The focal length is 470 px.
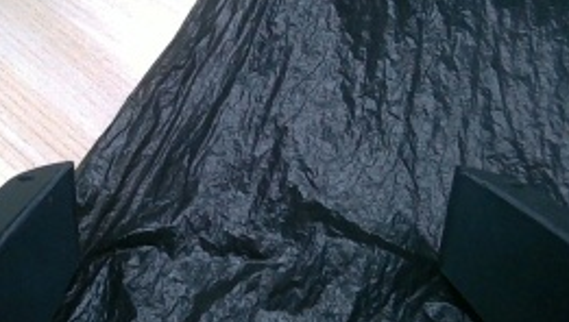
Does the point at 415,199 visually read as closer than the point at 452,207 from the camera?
No

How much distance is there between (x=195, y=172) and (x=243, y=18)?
52mm

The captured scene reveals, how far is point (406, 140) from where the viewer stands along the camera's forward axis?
122mm

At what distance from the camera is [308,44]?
0.435 ft

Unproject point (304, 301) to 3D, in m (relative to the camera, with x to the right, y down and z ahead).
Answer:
(0.004, 0.029, 0.100)

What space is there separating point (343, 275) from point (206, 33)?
0.074 m

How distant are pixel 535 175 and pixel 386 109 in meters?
0.035

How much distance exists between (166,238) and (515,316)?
0.065 metres

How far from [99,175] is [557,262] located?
88mm

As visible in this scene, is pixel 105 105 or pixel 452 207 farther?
pixel 105 105

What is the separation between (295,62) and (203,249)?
5.7 cm

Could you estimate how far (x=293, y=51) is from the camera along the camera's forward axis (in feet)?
0.430

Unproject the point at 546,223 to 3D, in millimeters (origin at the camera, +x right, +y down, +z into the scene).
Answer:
(36, 9, 73)

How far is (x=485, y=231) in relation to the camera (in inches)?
3.28

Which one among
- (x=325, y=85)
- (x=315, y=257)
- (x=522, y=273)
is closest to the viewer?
(x=522, y=273)

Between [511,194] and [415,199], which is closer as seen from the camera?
[511,194]

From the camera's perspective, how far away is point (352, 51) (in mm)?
133

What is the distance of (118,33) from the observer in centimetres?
12.9

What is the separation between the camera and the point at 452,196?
9.0cm

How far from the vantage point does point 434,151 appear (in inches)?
4.67

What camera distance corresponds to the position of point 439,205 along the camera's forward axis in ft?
0.352

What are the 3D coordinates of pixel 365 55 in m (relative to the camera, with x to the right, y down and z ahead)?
(0.021, -0.029, 0.133)

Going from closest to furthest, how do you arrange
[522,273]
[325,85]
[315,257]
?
[522,273] → [315,257] → [325,85]
